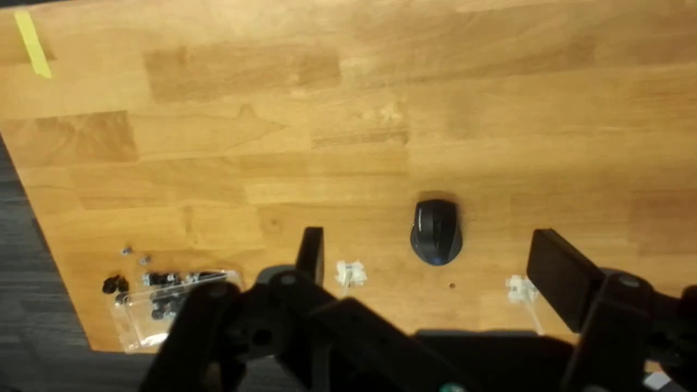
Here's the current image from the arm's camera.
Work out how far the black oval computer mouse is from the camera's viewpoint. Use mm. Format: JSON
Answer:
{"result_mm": 537}
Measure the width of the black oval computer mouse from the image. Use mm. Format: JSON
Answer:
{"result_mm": 69}
